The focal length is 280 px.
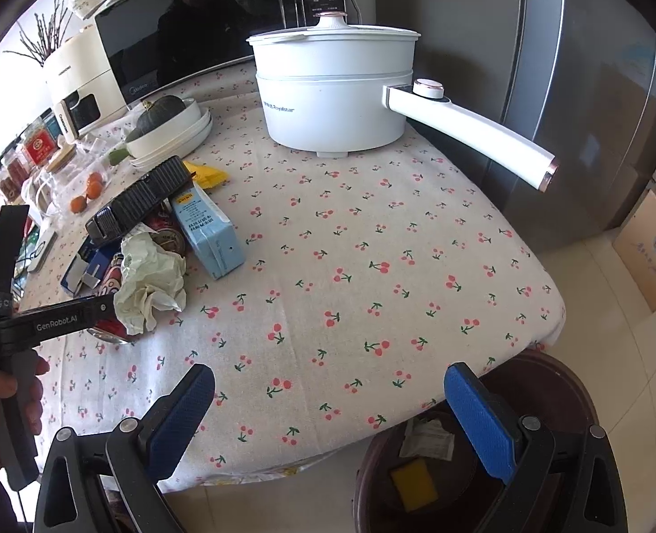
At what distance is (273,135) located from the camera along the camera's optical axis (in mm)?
368

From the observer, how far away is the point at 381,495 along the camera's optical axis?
1.073 feet

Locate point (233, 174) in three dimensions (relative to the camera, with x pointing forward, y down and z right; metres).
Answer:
(0.349, -0.128, -0.130)

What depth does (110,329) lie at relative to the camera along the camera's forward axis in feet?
0.617

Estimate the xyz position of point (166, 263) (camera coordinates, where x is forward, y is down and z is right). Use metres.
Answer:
(0.208, -0.005, -0.139)

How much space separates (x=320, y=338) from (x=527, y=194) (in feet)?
1.367

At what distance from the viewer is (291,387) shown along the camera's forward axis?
0.178 metres

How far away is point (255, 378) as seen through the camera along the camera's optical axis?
0.596ft

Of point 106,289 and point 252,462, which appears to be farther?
point 106,289

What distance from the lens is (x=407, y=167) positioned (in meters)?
0.333

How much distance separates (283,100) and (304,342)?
0.286 meters

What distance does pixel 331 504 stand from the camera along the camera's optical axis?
34.1 centimetres

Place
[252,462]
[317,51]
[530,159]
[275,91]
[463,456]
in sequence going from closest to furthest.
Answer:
[252,462] < [530,159] < [317,51] < [275,91] < [463,456]

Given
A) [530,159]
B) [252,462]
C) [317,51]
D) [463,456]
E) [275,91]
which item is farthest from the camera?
[463,456]

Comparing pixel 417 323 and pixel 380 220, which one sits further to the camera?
pixel 380 220

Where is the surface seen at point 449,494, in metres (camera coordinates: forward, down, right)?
(0.316, 0.387, 0.210)

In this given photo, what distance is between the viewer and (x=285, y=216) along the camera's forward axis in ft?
0.943

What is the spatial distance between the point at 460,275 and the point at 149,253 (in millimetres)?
271

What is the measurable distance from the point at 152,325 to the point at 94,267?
0.395 feet

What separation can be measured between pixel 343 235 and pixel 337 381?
5.50 inches

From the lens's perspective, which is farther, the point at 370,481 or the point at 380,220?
the point at 380,220

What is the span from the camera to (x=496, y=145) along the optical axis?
21.1 centimetres

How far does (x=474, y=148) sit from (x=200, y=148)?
424 millimetres
